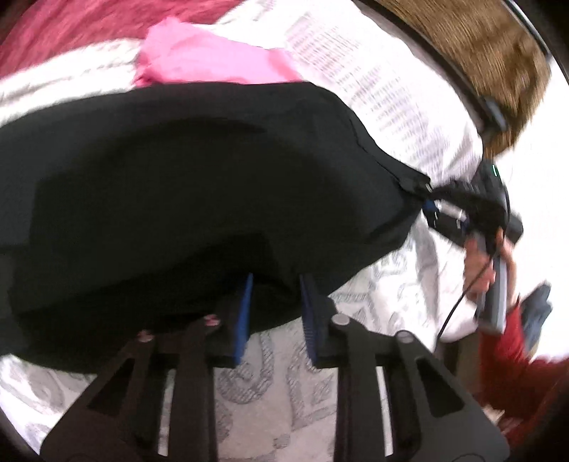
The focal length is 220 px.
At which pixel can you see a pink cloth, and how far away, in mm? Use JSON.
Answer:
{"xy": [210, 57], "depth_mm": 234}

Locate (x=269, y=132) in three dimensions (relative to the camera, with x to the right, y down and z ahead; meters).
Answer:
(-0.006, -0.078, 0.168)

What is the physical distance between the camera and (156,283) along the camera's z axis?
9.2cm

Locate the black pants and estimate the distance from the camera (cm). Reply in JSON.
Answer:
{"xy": [171, 178], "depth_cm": 11.1}

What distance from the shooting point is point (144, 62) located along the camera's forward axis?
17.7 centimetres

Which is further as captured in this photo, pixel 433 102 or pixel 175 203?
pixel 433 102

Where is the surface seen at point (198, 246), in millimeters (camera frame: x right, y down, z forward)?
(-39, 9, 106)

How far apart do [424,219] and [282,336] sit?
31.0 cm

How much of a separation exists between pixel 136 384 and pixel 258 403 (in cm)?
7.8

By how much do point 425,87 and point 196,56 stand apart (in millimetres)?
439

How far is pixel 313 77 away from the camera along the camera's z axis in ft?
1.220

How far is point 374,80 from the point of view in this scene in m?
0.341

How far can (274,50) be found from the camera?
13.47 inches

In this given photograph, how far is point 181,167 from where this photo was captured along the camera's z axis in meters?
0.117

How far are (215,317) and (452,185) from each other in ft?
0.960

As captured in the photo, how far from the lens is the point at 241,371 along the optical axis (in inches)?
4.00

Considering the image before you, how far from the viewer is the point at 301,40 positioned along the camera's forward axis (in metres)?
0.336

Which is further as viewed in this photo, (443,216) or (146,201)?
(443,216)
